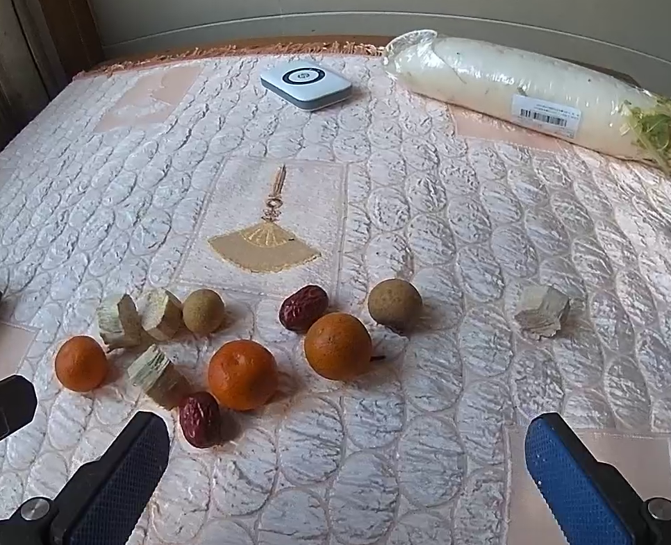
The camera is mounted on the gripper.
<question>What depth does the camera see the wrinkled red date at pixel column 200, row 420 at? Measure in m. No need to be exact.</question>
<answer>About 0.18 metres</answer>
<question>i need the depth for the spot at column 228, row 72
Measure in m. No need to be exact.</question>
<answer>About 0.45 metres</answer>
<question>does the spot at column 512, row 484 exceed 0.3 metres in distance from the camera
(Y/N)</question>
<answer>N</answer>
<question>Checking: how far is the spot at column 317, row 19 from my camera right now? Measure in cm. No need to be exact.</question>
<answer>About 63 centimetres</answer>
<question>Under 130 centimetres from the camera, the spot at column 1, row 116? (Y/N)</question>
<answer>Y</answer>
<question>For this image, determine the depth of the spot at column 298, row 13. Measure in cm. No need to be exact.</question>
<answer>About 63 centimetres</answer>
